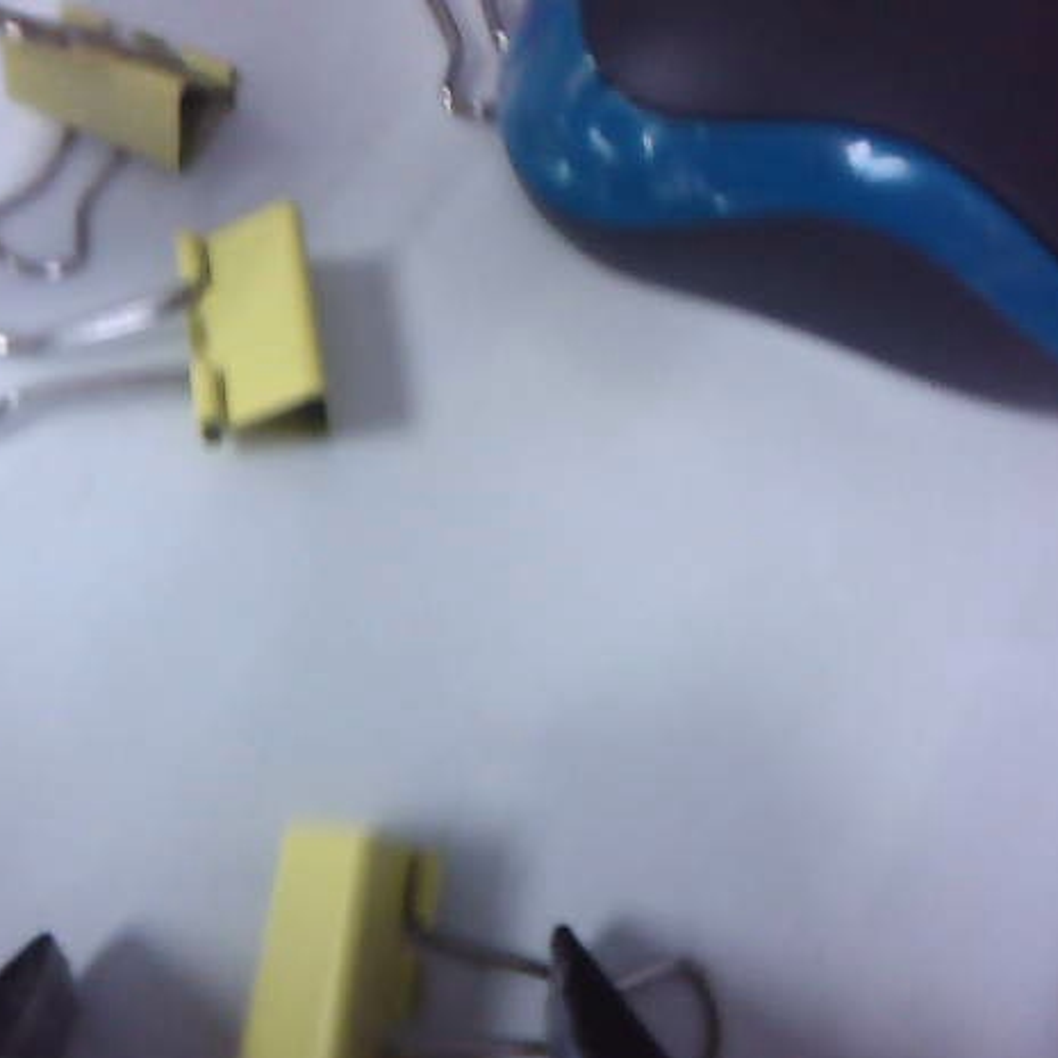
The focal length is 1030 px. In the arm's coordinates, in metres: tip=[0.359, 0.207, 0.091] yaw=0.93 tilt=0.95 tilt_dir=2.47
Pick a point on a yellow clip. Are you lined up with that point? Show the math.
Yellow clip: at (328, 968)
Spot straight below the gripper: (316, 945)
Error right in the picture ≈ 0.000 m
Error up in the picture ≈ -0.002 m
Picture right, in the arm's axes = (cos(yaw), sin(yaw)) = (cos(0.93), sin(0.93)) = (0.598, 0.802)
Picture up, in the arm's axes = (-sin(yaw), cos(yaw)) = (-0.802, 0.598)
Move = error right · picture right + error up · picture up = 0.000 · (0.598, 0.802) + (-0.002) · (-0.802, 0.598) = (0.002, -0.001) m
Target = tip + move = (0.359, 0.207) + (0.002, -0.001) = (0.361, 0.206) m
Distance to move = √(0.002² + (-0.001)²) = 0.002 m
Lined up (within 0.02 m)? 0.002 < 0.02, so yes
